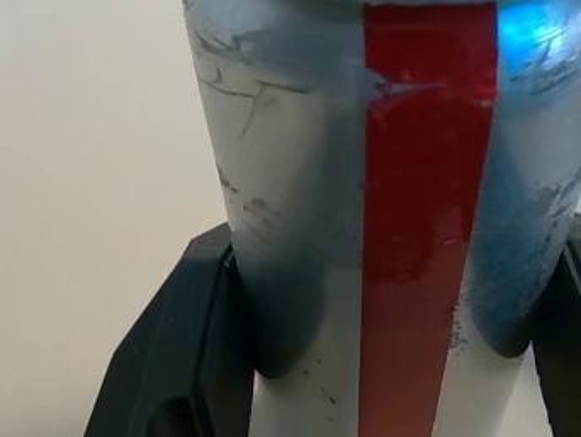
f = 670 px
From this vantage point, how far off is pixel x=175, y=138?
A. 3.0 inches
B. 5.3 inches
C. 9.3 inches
C
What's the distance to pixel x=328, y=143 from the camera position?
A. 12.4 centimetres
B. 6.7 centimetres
B
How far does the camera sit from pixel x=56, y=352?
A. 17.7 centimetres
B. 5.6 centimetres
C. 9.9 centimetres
A
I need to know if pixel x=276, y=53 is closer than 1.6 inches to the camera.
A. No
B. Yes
A
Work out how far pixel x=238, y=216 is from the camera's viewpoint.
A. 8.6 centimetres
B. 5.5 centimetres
A
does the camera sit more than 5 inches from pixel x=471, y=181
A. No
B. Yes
A
